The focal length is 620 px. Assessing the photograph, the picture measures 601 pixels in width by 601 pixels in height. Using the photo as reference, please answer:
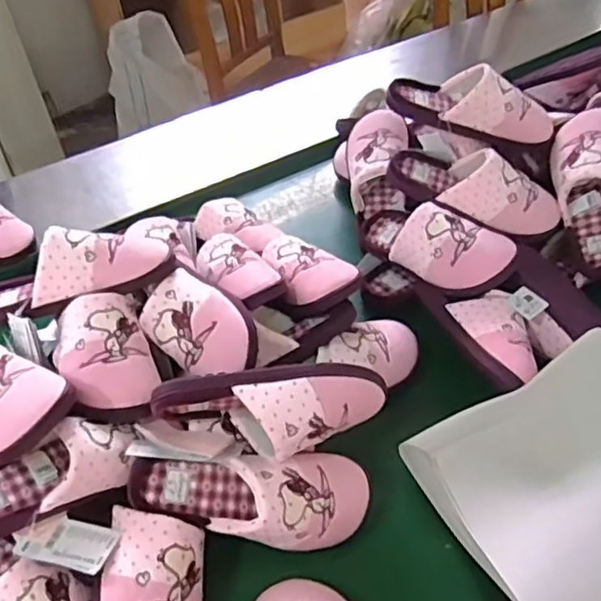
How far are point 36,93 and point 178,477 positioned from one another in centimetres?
176.4

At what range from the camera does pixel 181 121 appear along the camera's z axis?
4.244 ft

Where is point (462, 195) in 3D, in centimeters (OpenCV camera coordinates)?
(21.9, -14.2, 84.3)

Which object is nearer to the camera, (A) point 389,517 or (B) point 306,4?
(A) point 389,517

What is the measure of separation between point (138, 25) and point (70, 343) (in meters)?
1.565

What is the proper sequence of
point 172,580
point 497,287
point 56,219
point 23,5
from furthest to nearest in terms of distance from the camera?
point 23,5 → point 56,219 → point 497,287 → point 172,580

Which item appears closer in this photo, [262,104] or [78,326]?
[78,326]

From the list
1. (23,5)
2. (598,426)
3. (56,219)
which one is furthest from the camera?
(23,5)

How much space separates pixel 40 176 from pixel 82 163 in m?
0.083

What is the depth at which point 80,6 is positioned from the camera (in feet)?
8.167

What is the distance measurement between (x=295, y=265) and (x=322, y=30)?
213.6 cm

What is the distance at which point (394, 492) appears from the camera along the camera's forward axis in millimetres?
704

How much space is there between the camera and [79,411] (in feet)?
2.132

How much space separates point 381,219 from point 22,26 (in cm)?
217.9

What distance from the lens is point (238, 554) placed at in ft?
2.143

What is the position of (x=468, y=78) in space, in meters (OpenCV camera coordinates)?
(0.242, -0.319, 0.898)

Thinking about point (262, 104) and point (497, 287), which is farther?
point (262, 104)

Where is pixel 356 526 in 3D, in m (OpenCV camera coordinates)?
(0.058, 0.234, 0.645)

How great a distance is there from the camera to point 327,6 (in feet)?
8.531

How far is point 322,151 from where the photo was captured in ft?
3.753

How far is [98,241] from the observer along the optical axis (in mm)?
706

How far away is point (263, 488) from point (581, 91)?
3.292 ft

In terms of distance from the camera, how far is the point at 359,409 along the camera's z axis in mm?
648
